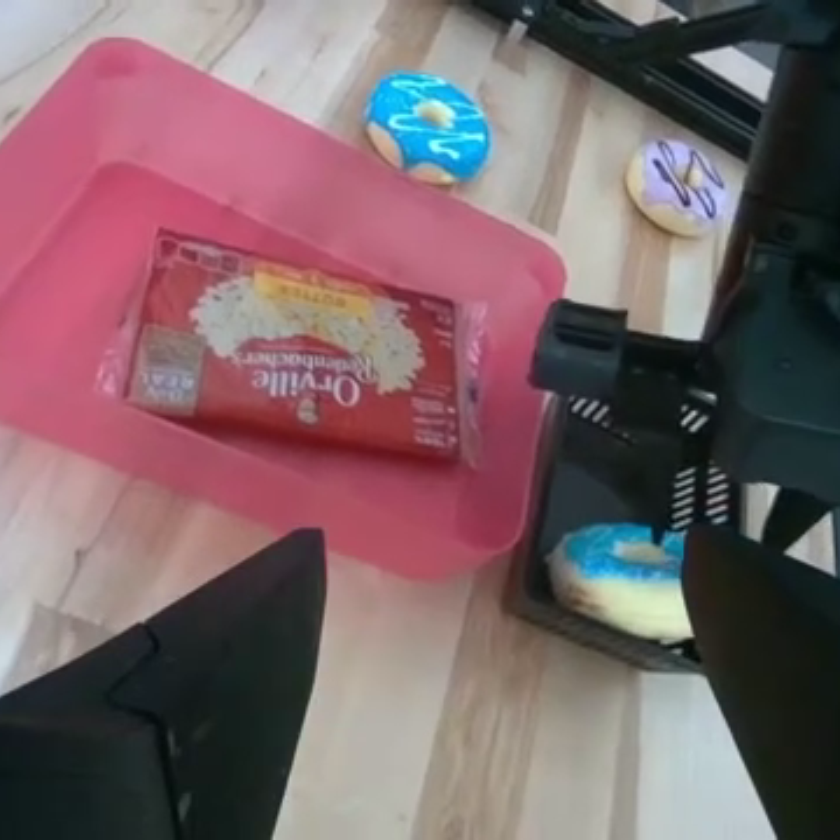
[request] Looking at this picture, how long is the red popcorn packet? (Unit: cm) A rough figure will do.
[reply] about 17 cm
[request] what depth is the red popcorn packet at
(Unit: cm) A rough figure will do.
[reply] about 36 cm
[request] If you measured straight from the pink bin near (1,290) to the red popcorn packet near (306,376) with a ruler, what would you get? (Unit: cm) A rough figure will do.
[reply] about 14 cm
